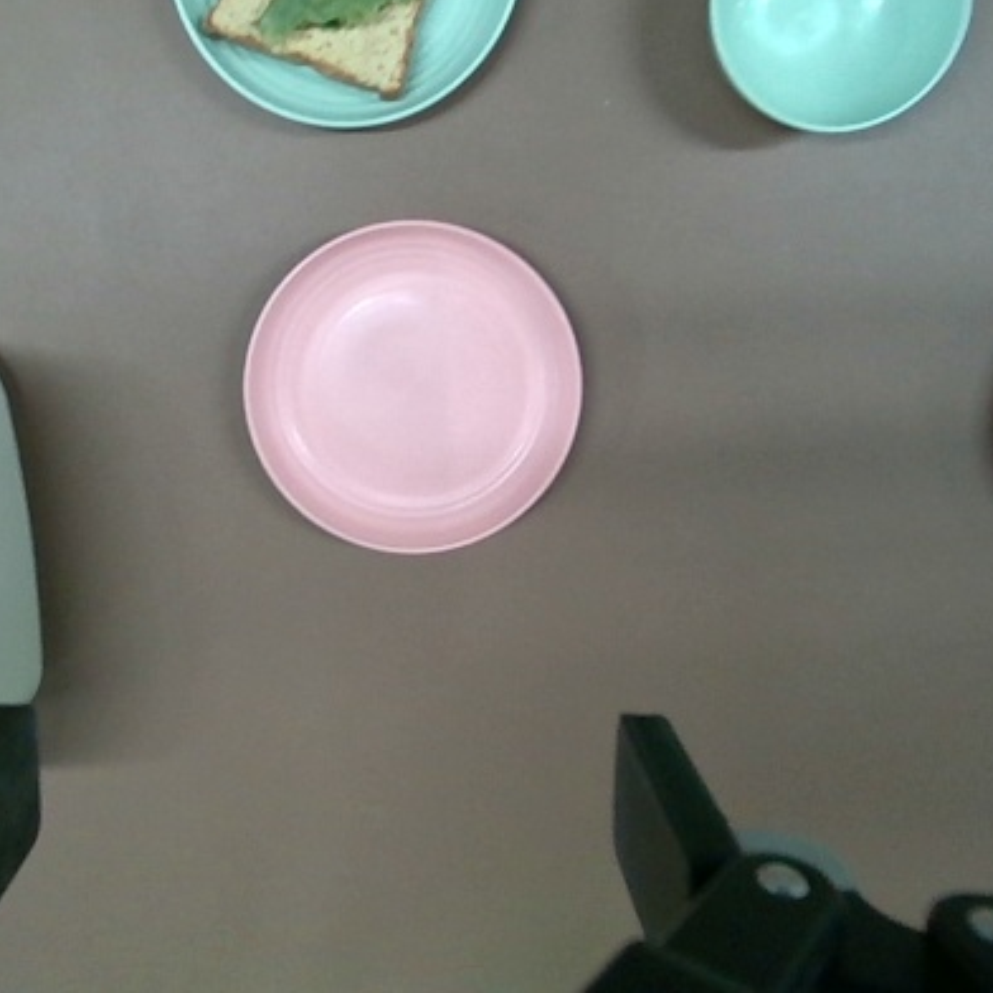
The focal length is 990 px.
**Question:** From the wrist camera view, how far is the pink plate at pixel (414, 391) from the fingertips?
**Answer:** 44.4 centimetres

